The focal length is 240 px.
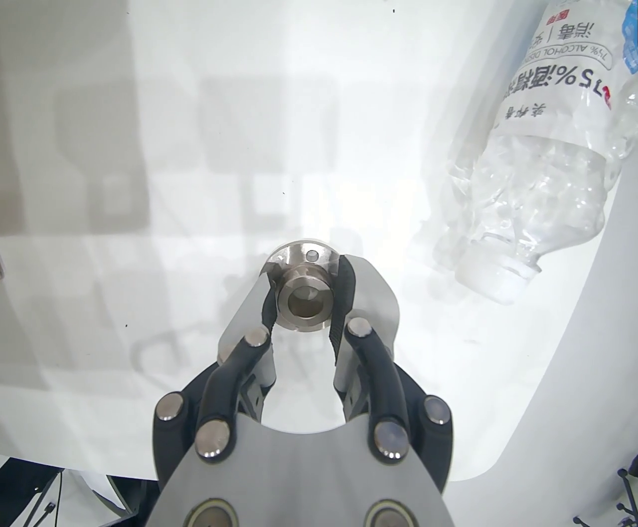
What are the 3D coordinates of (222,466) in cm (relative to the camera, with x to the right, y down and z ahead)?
(-2.1, 4.7, 5.8)

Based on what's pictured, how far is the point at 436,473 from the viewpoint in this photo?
0.200 ft

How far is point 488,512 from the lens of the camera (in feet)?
3.31

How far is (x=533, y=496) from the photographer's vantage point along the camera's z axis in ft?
3.30

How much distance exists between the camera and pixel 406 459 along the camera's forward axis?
2.33 inches

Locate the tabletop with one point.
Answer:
(199,149)

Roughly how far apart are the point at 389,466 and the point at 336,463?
0.01 m

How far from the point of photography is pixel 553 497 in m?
1.01

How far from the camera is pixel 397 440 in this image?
0.200 feet

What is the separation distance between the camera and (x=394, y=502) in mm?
53

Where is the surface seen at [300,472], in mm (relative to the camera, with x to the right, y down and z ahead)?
(-2, 47, 56)

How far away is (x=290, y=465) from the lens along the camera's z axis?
5.8cm
